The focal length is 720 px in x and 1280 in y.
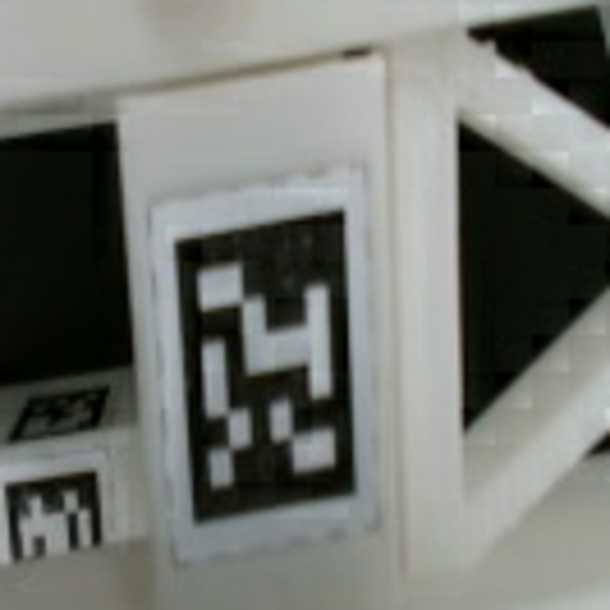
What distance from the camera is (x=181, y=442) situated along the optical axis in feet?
0.290

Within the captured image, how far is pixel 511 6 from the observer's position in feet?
0.292

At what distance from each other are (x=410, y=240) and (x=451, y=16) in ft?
0.052

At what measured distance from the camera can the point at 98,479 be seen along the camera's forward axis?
15.5cm

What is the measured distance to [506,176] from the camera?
0.611ft

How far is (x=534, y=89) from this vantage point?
97 mm

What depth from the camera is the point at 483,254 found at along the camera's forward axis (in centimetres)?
18.8

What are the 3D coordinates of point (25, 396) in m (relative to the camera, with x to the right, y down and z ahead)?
(-0.069, 0.013, 0.174)

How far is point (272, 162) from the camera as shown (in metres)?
0.086

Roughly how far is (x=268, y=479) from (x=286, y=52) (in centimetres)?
2.9

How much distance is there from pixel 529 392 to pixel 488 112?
25mm

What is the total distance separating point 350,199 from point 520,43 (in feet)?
0.360

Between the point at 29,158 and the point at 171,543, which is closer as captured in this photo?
the point at 171,543

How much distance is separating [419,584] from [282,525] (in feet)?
0.065

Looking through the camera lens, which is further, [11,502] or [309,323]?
[11,502]

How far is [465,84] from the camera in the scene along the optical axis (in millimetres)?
93

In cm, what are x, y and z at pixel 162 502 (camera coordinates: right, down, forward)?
(-1.8, 1.4, 8.9)

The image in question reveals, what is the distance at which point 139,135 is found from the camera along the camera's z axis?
8.5 centimetres

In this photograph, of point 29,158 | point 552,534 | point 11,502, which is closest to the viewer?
point 552,534

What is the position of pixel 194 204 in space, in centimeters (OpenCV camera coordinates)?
(-1.3, -0.7, 8.6)

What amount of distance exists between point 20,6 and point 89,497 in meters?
0.086

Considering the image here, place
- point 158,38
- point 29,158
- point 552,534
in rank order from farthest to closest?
point 29,158, point 552,534, point 158,38
